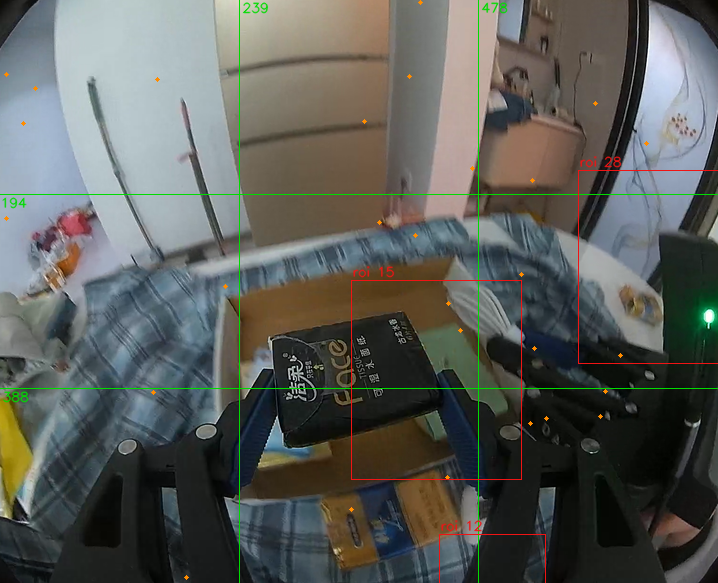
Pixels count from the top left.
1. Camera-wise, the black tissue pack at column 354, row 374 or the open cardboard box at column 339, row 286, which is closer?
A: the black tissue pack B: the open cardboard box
A
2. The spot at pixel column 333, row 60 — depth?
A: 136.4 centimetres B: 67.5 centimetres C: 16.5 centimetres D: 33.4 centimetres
B
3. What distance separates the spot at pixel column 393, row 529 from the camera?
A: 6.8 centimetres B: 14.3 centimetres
B
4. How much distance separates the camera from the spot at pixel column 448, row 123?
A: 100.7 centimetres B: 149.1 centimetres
A
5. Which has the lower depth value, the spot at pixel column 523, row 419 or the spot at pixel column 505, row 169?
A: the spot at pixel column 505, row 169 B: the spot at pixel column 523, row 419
B
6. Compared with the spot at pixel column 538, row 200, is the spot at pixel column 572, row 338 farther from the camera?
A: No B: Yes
A
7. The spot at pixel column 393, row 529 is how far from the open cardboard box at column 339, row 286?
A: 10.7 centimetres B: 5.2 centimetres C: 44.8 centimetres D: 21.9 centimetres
D
